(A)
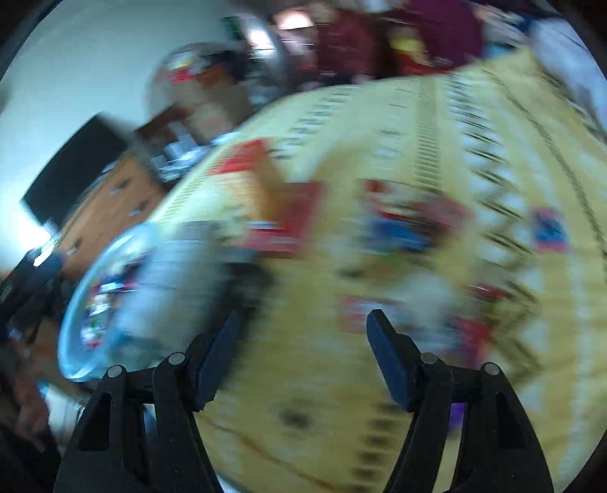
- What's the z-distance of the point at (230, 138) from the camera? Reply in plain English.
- Around 94.2 cm.
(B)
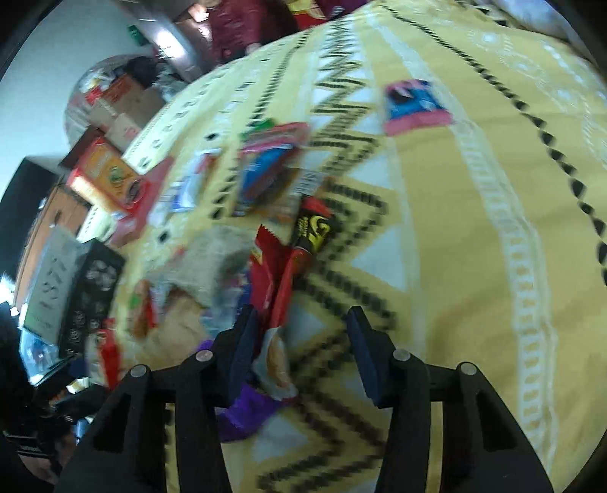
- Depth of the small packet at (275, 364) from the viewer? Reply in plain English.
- It's 10.9 cm away.
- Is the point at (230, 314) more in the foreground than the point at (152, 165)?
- Yep.
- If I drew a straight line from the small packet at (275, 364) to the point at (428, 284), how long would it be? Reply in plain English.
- Roughly 9.1 cm.
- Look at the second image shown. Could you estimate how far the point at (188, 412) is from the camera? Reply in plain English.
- About 5.0 cm.
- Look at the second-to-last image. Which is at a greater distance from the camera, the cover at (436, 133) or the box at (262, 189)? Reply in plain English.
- The cover is further.
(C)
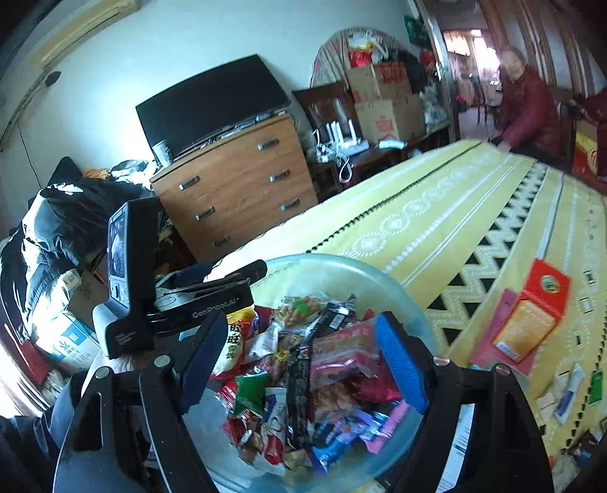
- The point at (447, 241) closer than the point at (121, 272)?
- Nope.
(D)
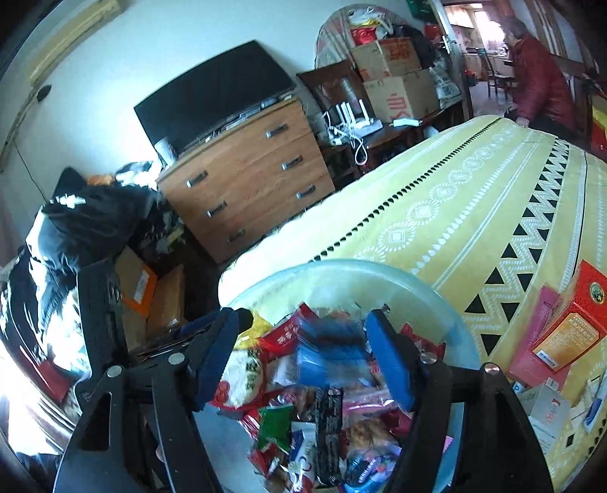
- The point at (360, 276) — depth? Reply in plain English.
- Somewhere near 30.2 cm.
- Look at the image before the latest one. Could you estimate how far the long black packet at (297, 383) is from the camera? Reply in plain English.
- 21.7 cm from the camera.
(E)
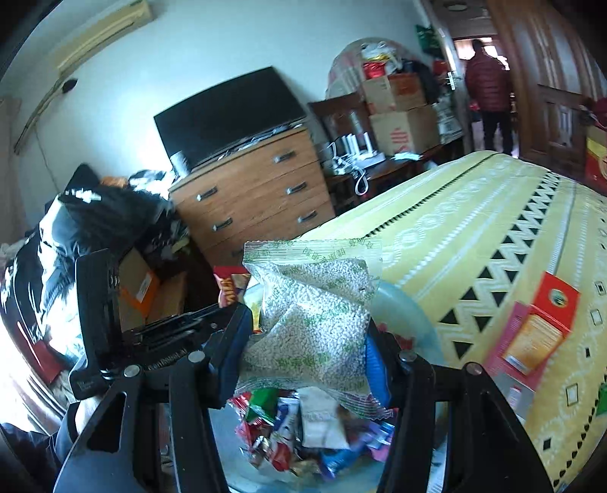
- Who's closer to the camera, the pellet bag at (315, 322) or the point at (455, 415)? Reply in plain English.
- The point at (455, 415), by the look of it.
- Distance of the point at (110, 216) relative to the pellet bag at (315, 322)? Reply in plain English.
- It comes to 110.4 cm.
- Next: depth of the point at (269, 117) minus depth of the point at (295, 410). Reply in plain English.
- Estimated 94.2 cm.
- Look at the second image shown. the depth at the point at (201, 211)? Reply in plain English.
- Depth: 24.0 cm.
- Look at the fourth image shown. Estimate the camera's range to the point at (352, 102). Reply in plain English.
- Depth: 127.7 cm.
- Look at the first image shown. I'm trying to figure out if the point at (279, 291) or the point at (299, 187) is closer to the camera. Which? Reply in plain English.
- Should be the point at (279, 291).
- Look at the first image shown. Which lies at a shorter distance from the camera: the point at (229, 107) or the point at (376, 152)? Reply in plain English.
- It looks like the point at (376, 152) is nearer.
